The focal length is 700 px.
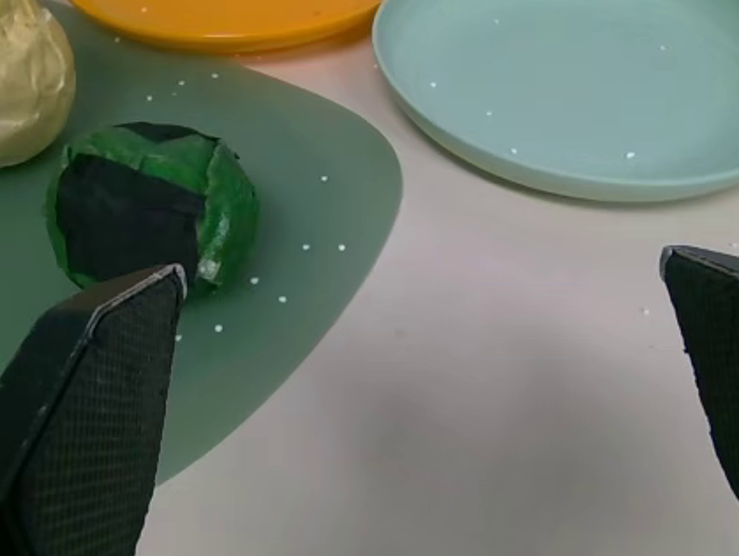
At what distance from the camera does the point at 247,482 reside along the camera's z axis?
18.2cm

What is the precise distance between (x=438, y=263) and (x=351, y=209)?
0.039 m

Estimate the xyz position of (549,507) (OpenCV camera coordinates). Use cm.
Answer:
(4.4, 5.6, 17.5)

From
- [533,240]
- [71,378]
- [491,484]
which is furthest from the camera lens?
[533,240]

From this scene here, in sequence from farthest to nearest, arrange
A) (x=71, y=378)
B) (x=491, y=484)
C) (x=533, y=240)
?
(x=533, y=240) > (x=491, y=484) > (x=71, y=378)

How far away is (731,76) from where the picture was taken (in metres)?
0.298

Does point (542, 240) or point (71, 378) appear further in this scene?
point (542, 240)

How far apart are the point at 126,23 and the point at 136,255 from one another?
0.164m

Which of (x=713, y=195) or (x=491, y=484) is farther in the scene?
(x=713, y=195)

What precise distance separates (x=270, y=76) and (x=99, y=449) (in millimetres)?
260

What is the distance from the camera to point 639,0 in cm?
34.8

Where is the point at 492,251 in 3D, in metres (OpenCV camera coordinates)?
(0.042, -0.009, 0.239)

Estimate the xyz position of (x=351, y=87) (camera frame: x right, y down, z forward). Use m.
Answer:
(-0.008, -0.085, 0.304)

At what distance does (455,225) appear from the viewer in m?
0.247

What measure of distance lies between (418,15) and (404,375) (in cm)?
20.3

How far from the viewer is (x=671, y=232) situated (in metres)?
0.246

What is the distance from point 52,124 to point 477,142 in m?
0.158

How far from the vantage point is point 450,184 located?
26.3cm

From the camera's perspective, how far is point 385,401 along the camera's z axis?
0.652ft

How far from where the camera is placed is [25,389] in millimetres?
64

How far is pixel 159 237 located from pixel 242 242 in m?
0.028

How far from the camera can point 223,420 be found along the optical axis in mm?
194

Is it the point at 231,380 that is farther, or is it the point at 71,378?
the point at 231,380
